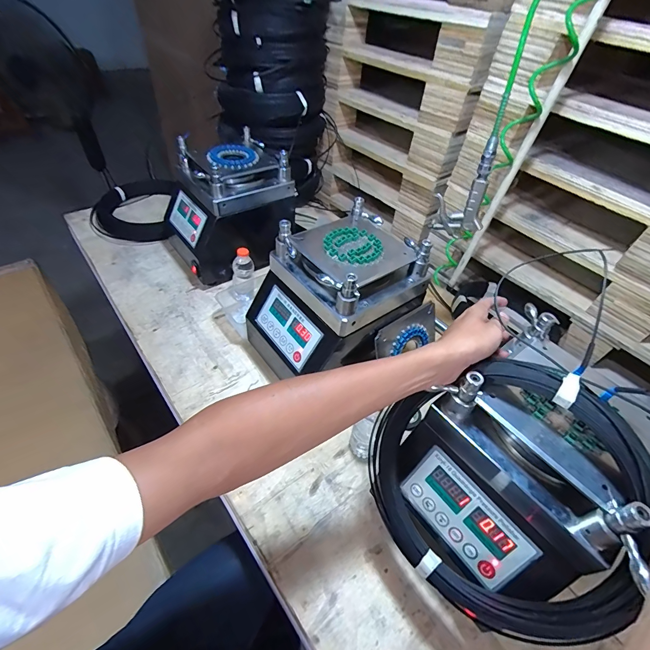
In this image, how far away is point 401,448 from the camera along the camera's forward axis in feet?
1.59

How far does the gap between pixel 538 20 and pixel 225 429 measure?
0.93 meters

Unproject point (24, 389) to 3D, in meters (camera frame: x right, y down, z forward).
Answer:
(-0.698, 0.150, 0.797)

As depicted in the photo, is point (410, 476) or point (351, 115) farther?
point (351, 115)

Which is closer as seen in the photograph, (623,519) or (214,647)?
(623,519)

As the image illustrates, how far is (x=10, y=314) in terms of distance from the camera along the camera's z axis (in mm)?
961

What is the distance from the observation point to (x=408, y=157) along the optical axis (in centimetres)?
103.2

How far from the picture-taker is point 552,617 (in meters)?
0.35

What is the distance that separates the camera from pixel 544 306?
2.884ft

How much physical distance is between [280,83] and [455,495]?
1099 millimetres

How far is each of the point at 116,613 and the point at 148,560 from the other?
8.1cm

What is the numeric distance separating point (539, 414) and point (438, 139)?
2.739 ft

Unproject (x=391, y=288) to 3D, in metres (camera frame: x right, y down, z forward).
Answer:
(0.116, -0.065, 0.600)

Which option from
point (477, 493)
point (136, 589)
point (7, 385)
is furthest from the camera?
point (7, 385)

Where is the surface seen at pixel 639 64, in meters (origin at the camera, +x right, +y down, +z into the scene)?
(0.732, -0.606, 0.798)

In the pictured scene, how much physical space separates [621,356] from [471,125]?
0.66m

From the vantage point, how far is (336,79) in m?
1.12

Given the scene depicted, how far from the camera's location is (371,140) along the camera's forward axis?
1.18m

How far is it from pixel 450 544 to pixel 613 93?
3.631 feet

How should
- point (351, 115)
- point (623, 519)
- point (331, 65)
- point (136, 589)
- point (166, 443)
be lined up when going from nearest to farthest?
point (166, 443), point (623, 519), point (136, 589), point (331, 65), point (351, 115)

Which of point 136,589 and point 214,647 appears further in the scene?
point 136,589

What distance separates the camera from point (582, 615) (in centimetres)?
33.0

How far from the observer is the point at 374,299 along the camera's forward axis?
57.4 cm
